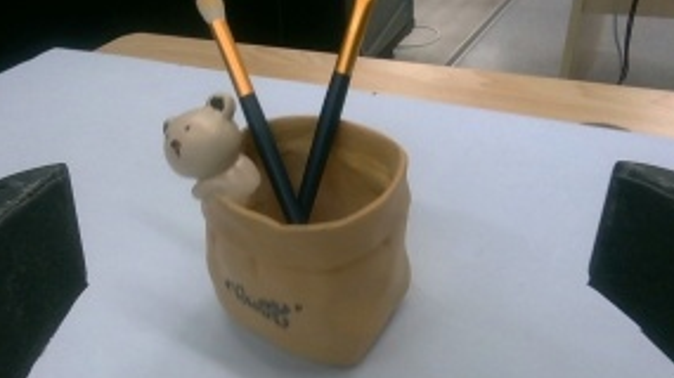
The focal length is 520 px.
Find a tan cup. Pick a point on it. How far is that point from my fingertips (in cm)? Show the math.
Where the fingertips would meet: pixel (340, 223), depth: about 11.2 cm
Tan cup: pixel (313, 279), depth: about 17.5 cm
Ahead = object depth - fingertip depth = 17.5 - 11.2 = 6.3 cm
Right of the fingertips: about -0.4 cm
Down from the fingertips: about 2.3 cm
Straight-line distance = sqrt(ahead^2 + right^2 + down^2) = sqrt(6.3^2 + (-0.4)^2 + 2.3^2) = 6.7 cm
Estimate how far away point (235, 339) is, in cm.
22.5
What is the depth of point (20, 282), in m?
0.072
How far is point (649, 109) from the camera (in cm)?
35.4
